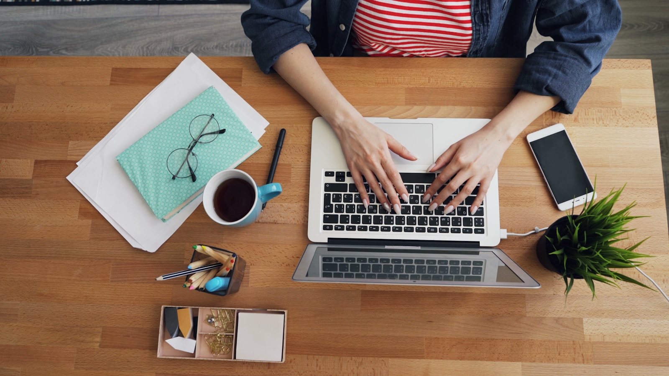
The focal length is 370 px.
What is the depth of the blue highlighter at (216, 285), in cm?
68.7
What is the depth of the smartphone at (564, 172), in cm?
81.3
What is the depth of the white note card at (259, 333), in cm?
74.6
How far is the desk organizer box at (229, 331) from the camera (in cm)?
75.3
